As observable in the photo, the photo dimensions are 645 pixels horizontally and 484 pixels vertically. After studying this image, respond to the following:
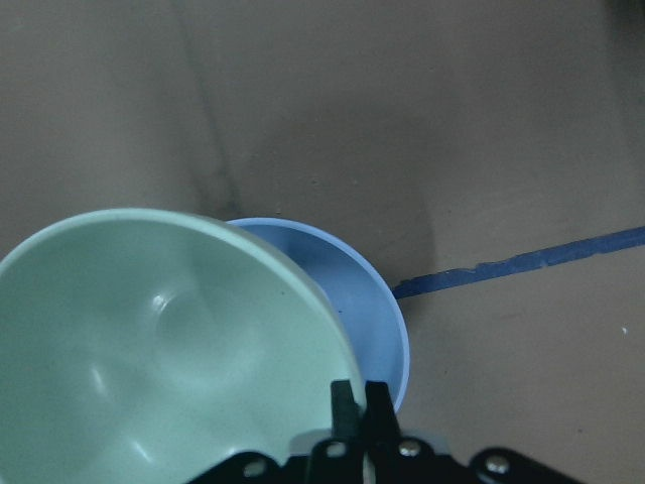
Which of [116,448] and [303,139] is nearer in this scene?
[116,448]

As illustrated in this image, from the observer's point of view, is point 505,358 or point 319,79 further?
point 505,358

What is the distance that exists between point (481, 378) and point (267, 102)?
0.191 metres

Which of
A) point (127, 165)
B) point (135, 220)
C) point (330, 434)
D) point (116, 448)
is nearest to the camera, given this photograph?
point (330, 434)

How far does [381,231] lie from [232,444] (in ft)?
0.412

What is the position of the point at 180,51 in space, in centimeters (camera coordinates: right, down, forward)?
(-7.6, -9.6, 24.0)

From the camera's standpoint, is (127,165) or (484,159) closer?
(484,159)

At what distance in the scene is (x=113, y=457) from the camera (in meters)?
0.182

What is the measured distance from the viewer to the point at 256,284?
0.172 meters

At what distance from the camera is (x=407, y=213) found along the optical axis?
0.246 metres

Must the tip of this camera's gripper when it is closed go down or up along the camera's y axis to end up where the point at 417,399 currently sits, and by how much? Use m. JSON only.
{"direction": "down", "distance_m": 0.033}

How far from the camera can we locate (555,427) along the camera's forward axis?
0.865 ft

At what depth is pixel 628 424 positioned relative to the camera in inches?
10.19

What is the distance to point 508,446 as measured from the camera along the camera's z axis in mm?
269

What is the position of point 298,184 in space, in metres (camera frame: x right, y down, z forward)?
(-0.016, -0.029, 0.248)

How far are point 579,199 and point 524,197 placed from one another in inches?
1.07

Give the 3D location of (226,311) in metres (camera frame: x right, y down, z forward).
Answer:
(-0.040, 0.029, 0.184)

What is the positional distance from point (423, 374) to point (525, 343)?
58 millimetres

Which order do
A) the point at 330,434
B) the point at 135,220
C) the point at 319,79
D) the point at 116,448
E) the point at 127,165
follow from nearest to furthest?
the point at 330,434 → the point at 135,220 → the point at 116,448 → the point at 319,79 → the point at 127,165

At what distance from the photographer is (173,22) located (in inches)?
9.35

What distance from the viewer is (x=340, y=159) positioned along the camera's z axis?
24.3cm

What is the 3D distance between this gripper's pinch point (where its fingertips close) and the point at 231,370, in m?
0.060

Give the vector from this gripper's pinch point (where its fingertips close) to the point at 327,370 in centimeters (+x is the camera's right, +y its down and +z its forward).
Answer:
(-1.1, -1.2, 1.1)

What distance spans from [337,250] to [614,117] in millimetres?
149

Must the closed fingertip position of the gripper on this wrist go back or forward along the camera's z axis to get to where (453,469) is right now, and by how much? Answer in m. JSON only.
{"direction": "back", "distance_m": 0.051}

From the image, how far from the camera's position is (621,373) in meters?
0.253

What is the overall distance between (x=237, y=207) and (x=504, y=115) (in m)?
0.146
